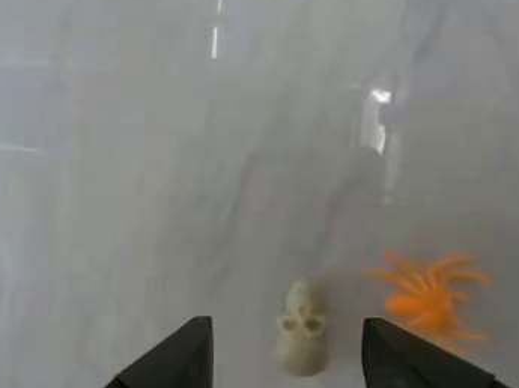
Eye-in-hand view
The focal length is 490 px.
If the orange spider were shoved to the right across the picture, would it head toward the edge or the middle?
the edge
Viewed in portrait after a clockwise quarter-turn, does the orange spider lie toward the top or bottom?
bottom
